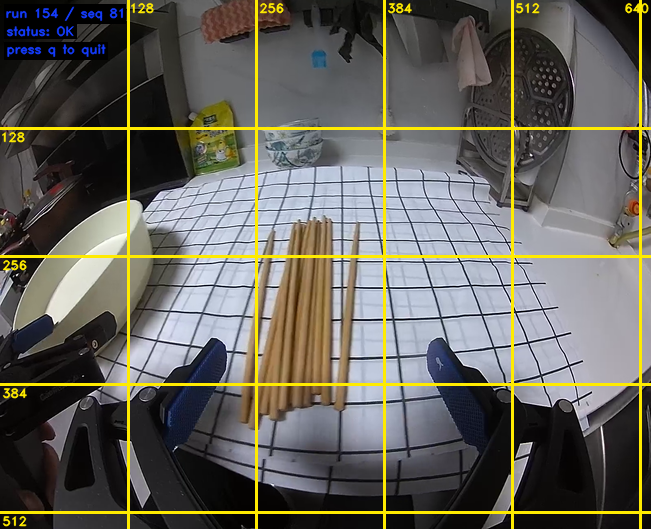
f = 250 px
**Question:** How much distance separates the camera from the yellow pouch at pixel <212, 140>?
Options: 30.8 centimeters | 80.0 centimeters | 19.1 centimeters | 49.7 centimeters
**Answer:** 49.7 centimeters

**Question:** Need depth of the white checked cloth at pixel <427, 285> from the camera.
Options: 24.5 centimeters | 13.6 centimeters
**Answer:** 24.5 centimeters

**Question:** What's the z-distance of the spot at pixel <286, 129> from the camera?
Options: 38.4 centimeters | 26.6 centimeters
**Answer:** 38.4 centimeters

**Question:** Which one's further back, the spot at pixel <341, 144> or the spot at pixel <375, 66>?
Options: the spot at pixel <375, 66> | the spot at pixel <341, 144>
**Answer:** the spot at pixel <341, 144>

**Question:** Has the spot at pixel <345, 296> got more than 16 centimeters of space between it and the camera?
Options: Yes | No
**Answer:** Yes

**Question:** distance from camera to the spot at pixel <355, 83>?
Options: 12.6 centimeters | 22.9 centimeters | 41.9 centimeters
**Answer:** 41.9 centimeters

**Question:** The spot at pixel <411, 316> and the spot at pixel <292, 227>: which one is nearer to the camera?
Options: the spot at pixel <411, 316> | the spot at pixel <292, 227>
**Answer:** the spot at pixel <411, 316>

